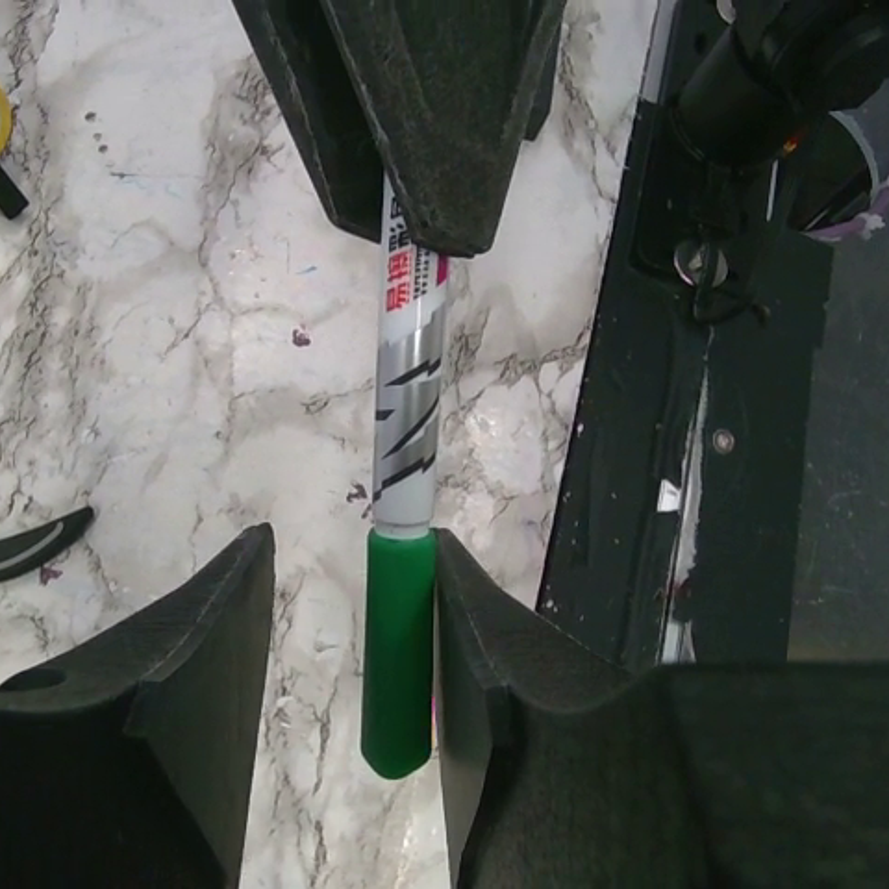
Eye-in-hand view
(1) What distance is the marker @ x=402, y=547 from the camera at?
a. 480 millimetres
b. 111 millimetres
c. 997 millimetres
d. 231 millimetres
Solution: b.
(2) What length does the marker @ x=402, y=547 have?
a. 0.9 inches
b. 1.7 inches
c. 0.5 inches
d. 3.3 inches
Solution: d.
